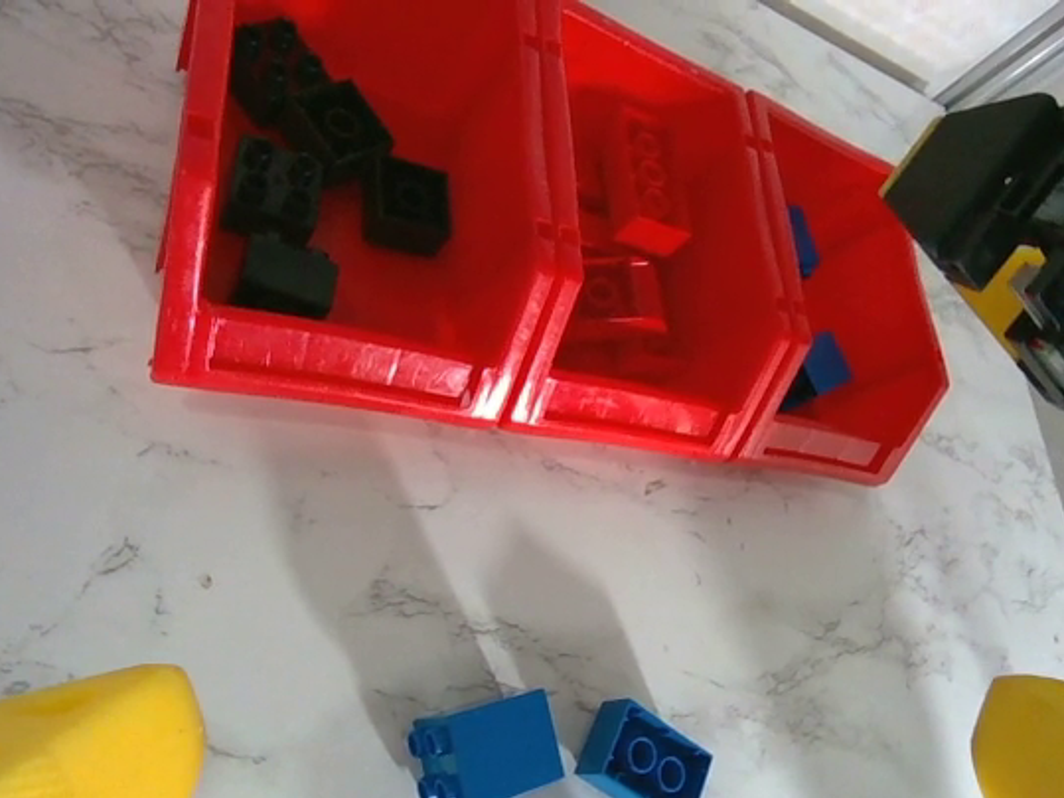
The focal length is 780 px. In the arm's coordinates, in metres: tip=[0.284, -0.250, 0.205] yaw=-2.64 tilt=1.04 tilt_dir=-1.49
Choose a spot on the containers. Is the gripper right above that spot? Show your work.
Containers: at (348, 366)
Where the gripper would land: (241, 753)
Error right in the image ≈ 0.006 m
Error up in the image ≈ 0.125 m
Image right, in the arm's axes = (cos(yaw), sin(yaw)) = (cos(-2.64), sin(-2.64)) = (-0.877, -0.481)
Image up, in the arm's axes = (-sin(yaw), cos(yaw)) = (0.481, -0.877)
Move = error right × image right + error up × image up = 0.006 × (-0.877, -0.481) + 0.125 × (0.481, -0.877) = (0.055, -0.113) m
Goal = tip + move = (0.284, -0.250) + (0.055, -0.113) = (0.339, -0.363) m
Length of the move = √(0.055² + (-0.113)²) = 0.126 m
Lined up (within 0.02 m)? 0.126 ≥ 0.02, so no
